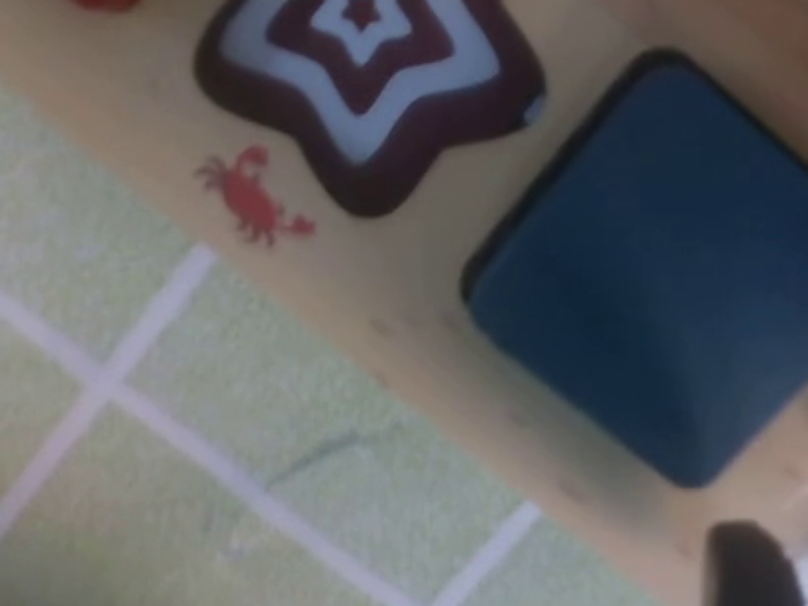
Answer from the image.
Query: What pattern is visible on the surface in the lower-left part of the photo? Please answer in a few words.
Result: Pale grid lines on green
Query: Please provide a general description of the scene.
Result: The photo shows a close, slightly blurry view of a printed surface with a beige area and a green area crossed by pale lines. A star-shaped object with alternating dark and light bands lies near a dark blue square with rounded corners. A small crab figure appears beside the star, and a dark object is partly visible at the lower-right edge.
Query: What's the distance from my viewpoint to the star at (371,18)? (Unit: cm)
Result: 13.2
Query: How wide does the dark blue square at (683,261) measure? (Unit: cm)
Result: 3.8
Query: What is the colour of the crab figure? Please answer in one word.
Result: Red
